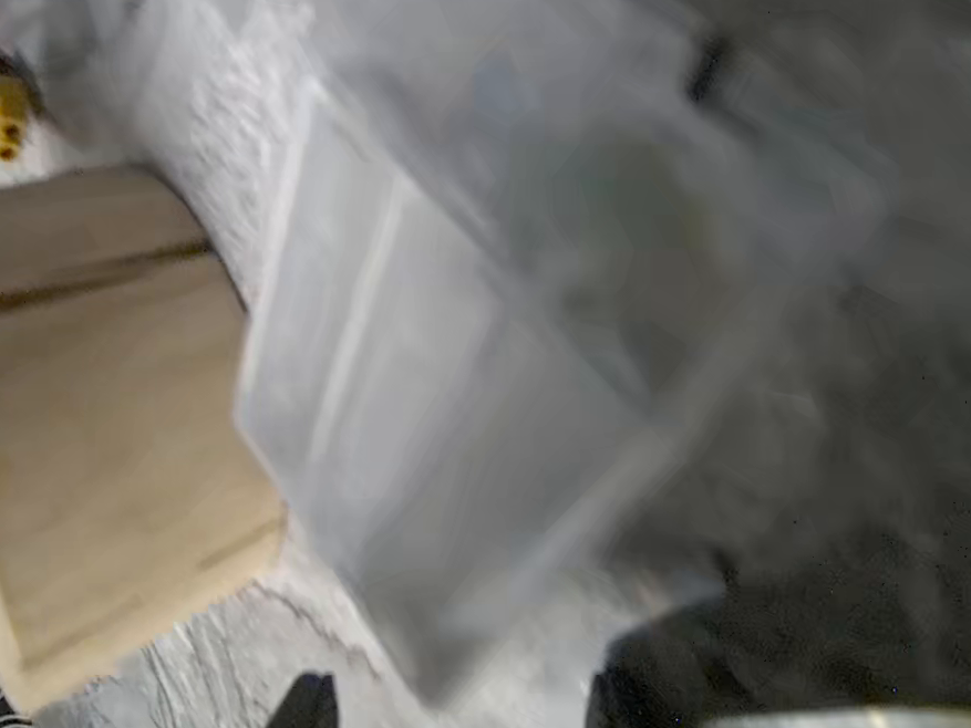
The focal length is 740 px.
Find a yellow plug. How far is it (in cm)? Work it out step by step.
Pixel: (3, 87)
Edge pixels: (7, 70), (7, 162)
Span in the image = 162 - 70 = 92 px
Actual span ~ 2.2 cm
Depth = focal length * actual span / span in the image = 740 * 2.2 / 92 = 17.7 cm
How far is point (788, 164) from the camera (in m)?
0.060
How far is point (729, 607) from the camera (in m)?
0.076
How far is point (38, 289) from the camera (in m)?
0.129
